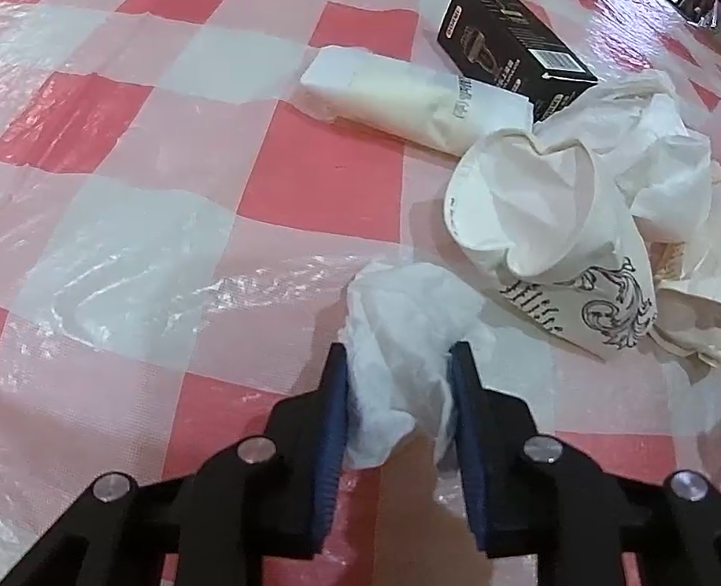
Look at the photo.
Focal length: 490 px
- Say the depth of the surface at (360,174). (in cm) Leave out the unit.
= 18.0
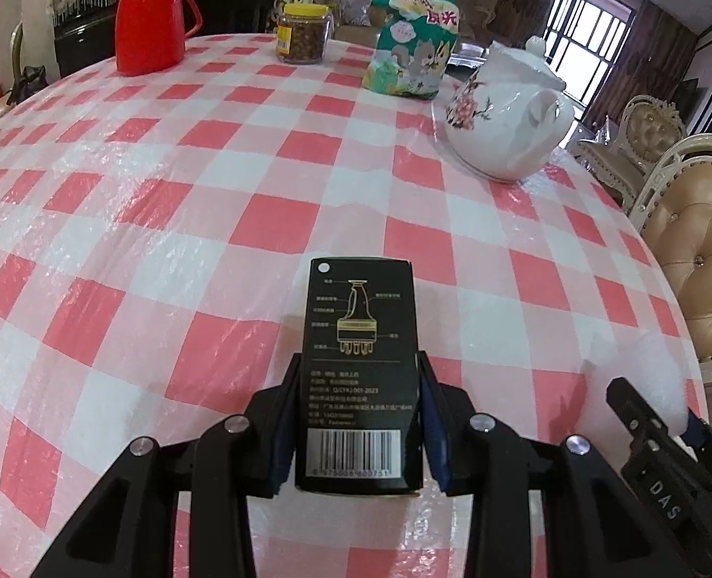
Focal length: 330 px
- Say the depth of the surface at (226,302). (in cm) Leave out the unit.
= 19.1
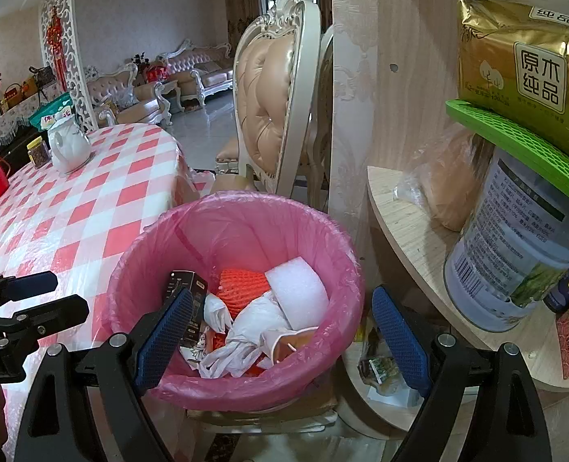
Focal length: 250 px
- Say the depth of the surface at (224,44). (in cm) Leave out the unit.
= 437.6
